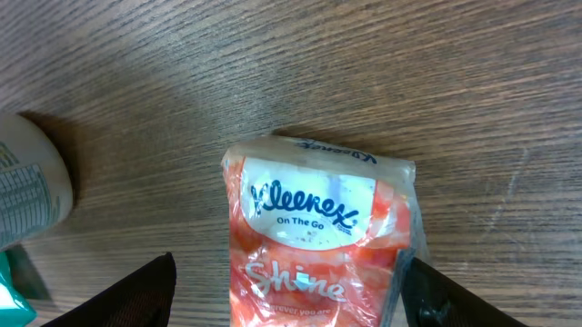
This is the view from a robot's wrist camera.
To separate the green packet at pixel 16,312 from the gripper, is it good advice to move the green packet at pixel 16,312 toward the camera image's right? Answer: no
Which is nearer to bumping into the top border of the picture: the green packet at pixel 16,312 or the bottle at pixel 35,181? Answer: the bottle
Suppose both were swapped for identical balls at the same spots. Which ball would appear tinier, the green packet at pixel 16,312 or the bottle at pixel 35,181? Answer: the green packet
